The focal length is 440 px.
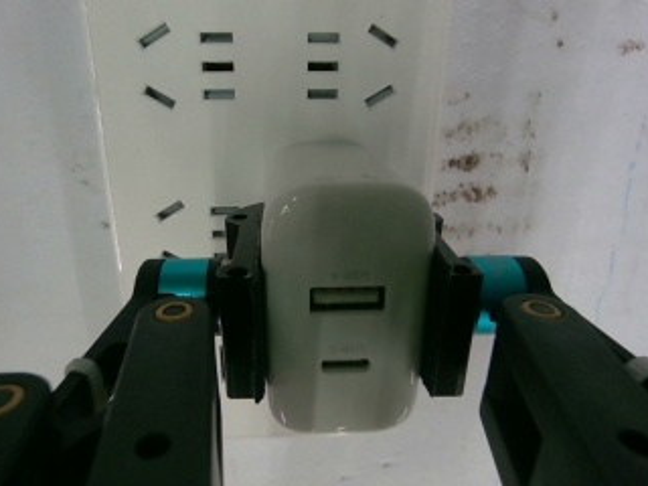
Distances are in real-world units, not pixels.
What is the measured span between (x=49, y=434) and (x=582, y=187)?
0.553 ft

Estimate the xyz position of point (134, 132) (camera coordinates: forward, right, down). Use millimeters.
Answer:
(105, -47, -27)

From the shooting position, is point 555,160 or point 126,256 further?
point 555,160

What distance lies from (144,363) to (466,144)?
124mm

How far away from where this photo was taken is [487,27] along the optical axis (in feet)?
0.448

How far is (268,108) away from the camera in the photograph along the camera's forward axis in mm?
108

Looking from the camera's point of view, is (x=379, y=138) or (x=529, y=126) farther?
(x=529, y=126)

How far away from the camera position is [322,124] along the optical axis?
0.111 m

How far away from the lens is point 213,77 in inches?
4.08

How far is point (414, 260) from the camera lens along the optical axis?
8.3 centimetres

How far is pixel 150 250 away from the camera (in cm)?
11.5

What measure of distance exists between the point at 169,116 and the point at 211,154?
1.4cm

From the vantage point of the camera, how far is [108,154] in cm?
10.6

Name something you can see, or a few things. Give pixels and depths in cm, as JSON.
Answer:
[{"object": "power strip", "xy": [264, 112], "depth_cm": 10.8}, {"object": "white charger", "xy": [345, 304], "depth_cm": 8.4}]

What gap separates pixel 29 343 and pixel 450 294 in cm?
14.7

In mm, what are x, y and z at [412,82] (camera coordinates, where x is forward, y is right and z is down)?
(111, 22, -40)

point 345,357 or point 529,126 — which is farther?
point 529,126

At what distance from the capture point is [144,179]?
10.9cm
